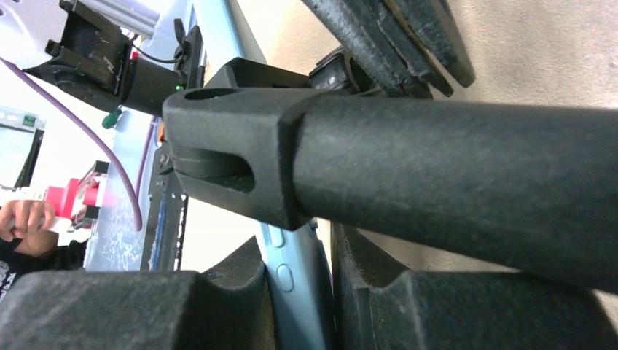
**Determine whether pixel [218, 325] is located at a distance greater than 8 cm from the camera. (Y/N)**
N.

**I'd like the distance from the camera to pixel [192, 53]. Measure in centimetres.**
Around 37.4 cm.

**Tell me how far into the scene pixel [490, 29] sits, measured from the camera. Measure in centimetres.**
Around 12.0 cm.

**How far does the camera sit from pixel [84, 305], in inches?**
Around 1.3 in.

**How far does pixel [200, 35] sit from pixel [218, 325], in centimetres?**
Around 41.8 cm.

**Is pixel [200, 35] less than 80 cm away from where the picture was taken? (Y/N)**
Y.

